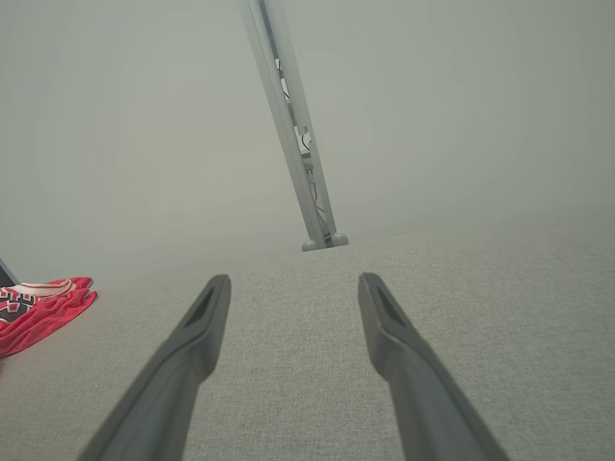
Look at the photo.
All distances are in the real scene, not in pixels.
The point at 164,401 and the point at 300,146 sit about 66.5 cm from each other.
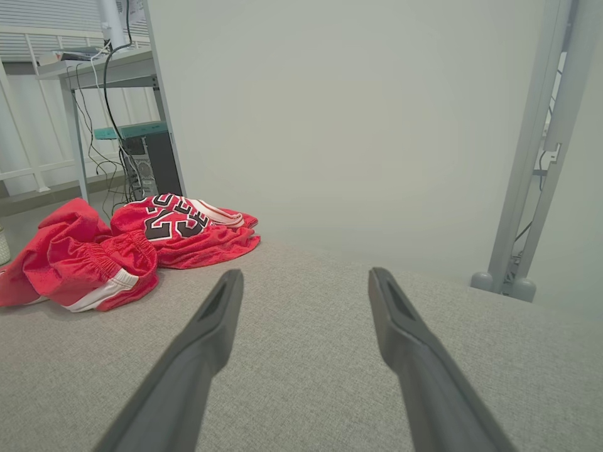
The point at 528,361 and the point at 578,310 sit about 44.1 cm from each other.
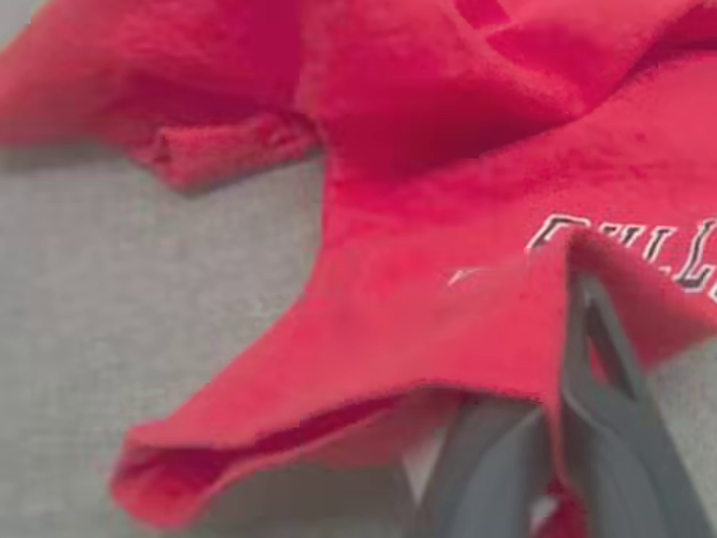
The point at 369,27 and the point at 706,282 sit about 9.6 cm from each other.
